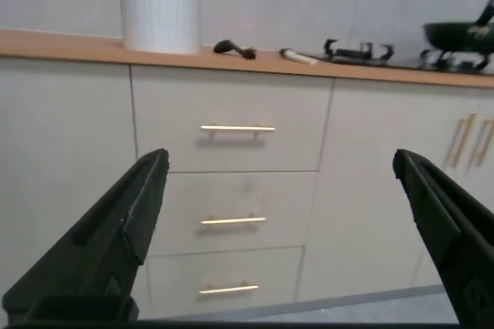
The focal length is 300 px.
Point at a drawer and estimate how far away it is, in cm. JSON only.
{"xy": [187, 99], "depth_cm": 58.4}
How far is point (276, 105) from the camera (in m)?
0.63
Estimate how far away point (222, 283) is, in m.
0.83
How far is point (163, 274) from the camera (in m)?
0.76
